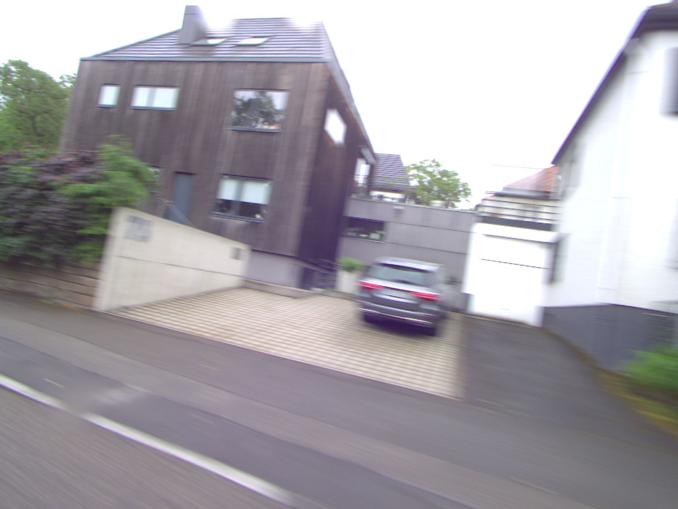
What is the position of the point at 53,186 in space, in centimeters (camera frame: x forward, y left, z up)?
(750, 523, 120)

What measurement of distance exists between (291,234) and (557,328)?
334 inches

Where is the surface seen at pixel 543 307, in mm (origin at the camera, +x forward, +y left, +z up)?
(14982, -7225, -1808)

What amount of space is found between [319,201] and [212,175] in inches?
143

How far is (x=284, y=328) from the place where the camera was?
780 cm

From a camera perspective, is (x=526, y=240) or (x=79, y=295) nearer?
(x=79, y=295)

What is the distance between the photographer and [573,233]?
1256cm

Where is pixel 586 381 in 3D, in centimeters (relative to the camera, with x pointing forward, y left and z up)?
(714, -416, -206)

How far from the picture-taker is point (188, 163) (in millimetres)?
14143

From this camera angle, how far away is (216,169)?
1375 cm

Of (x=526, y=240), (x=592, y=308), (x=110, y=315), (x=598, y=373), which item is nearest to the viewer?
(x=110, y=315)

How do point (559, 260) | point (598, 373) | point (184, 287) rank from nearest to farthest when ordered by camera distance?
point (598, 373) < point (184, 287) < point (559, 260)

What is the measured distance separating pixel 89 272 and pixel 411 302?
19.8 feet

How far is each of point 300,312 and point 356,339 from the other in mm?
2023

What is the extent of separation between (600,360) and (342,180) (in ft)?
34.3

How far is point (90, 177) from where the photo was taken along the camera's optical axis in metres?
7.54

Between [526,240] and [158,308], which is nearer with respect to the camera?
[158,308]

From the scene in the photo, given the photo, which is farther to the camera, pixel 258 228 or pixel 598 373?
pixel 258 228

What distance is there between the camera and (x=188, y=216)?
13856 millimetres

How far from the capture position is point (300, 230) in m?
12.9

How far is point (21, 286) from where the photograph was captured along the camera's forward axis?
7845 mm

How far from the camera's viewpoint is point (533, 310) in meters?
15.1

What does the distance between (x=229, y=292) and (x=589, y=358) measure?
8271 millimetres
